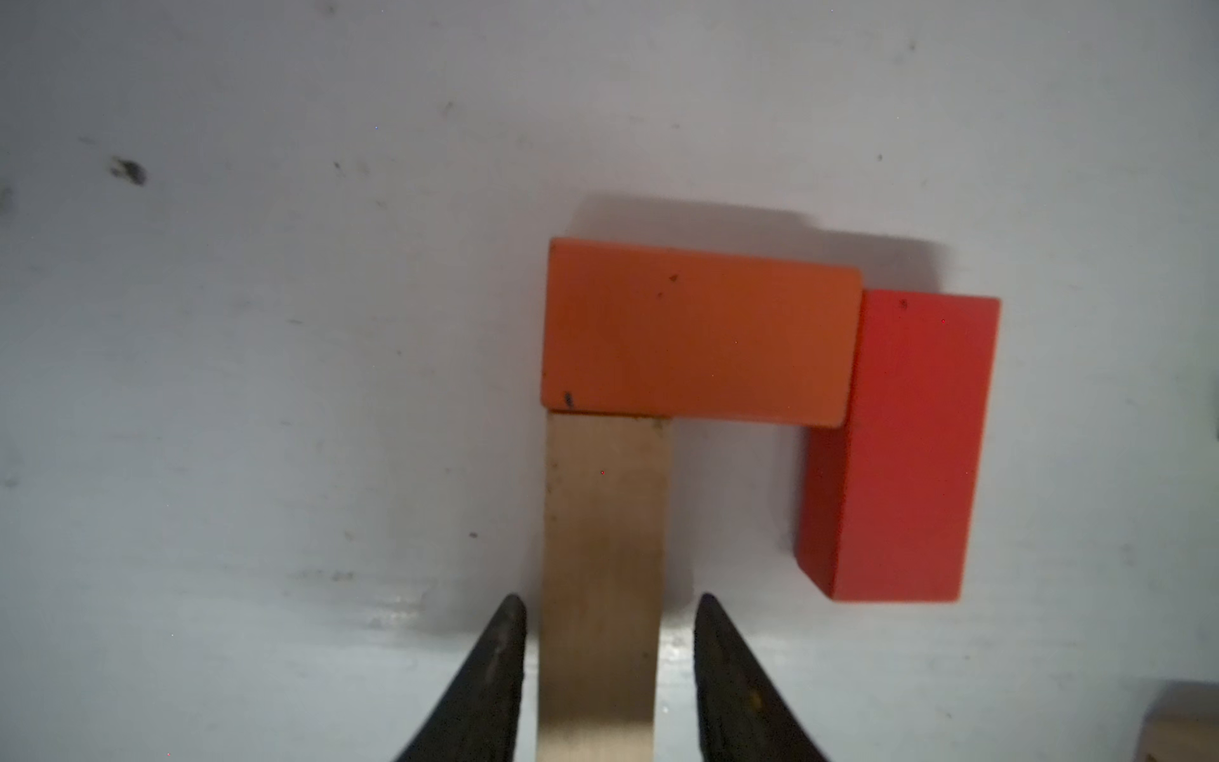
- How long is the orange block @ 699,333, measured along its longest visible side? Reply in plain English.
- around 5.9 centimeters
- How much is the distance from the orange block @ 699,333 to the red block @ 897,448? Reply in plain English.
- ~4.6 centimeters
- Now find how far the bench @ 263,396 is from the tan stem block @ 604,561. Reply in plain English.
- roughly 7.7 centimeters
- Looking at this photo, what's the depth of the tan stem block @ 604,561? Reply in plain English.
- Maybe 8.4 centimeters.
